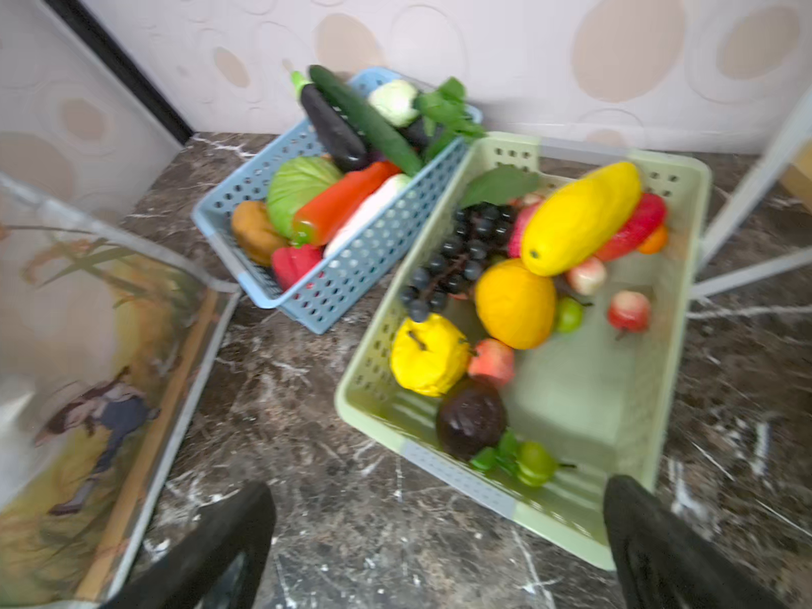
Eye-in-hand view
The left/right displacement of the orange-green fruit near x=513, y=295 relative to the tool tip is 6.1 cm right.
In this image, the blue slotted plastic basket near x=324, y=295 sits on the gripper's left.
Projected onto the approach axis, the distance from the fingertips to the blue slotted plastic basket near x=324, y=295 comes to 24.9 cm.
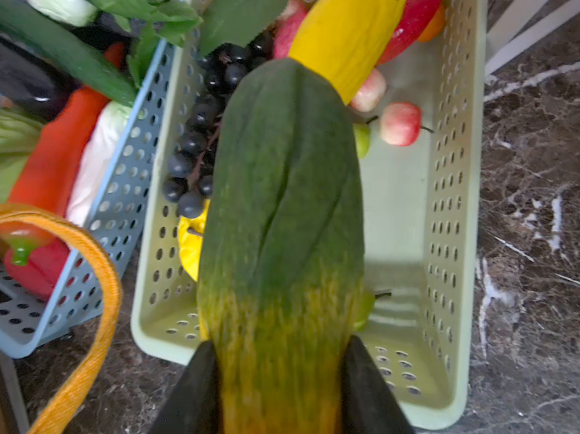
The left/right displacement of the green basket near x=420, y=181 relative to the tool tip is 11.9 cm right.
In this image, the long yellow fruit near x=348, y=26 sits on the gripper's right.
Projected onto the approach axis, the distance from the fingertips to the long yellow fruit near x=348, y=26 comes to 13.5 cm.
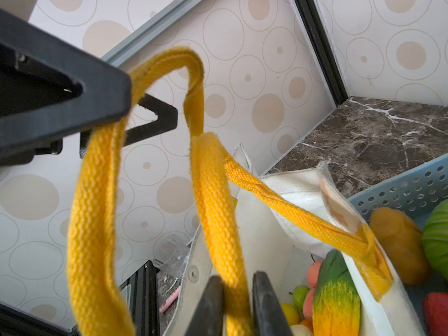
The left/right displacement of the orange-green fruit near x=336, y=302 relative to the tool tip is 10.5 cm right.
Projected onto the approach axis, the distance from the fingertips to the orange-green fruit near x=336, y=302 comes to 8.5 cm.
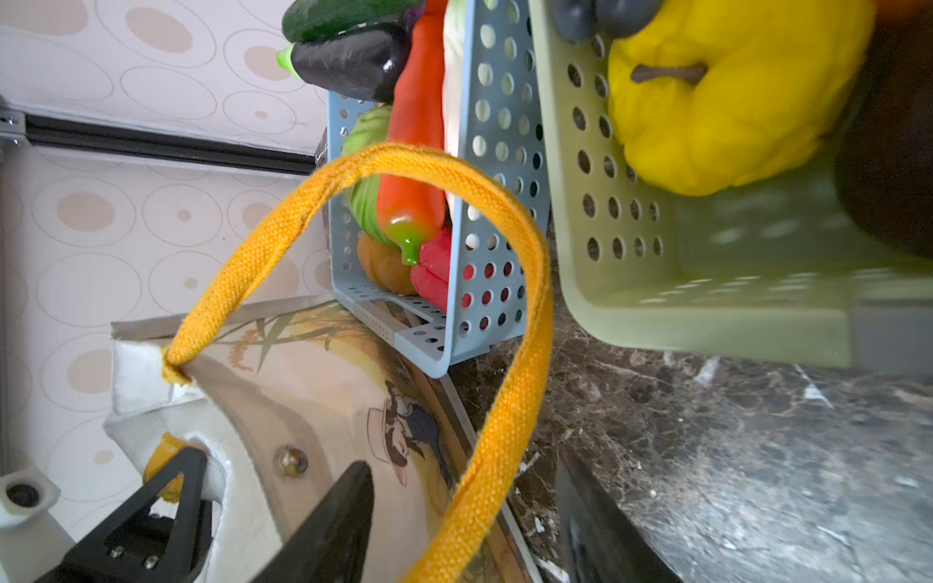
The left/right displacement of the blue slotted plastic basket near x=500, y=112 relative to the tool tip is 1.9 cm right.
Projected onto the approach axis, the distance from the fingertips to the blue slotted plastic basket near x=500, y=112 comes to 11.9 cm.
